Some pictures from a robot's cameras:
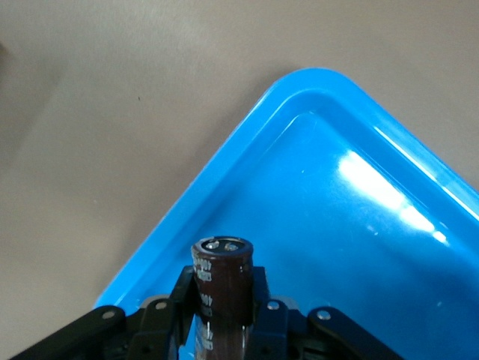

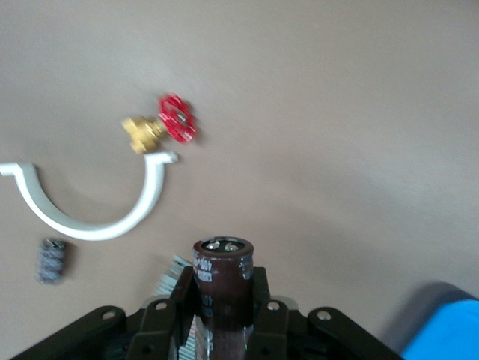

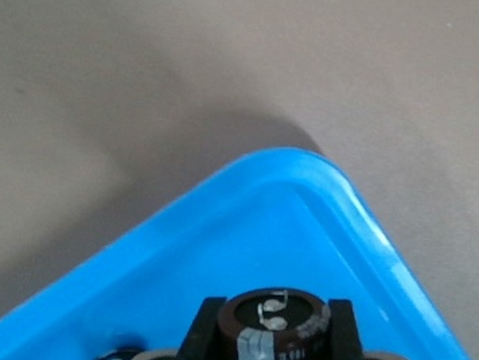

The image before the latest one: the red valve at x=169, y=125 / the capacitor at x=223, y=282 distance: 8 inches
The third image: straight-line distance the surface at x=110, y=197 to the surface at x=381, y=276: 5 inches
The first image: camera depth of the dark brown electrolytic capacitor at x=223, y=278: 5 inches
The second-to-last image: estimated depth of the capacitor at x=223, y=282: 5 inches
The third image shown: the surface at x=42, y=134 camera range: 10 inches
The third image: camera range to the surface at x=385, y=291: 10 inches
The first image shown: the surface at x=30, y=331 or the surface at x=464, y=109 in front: The surface at x=464, y=109
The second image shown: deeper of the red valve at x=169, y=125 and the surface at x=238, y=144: The surface at x=238, y=144
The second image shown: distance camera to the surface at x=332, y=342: 4 inches
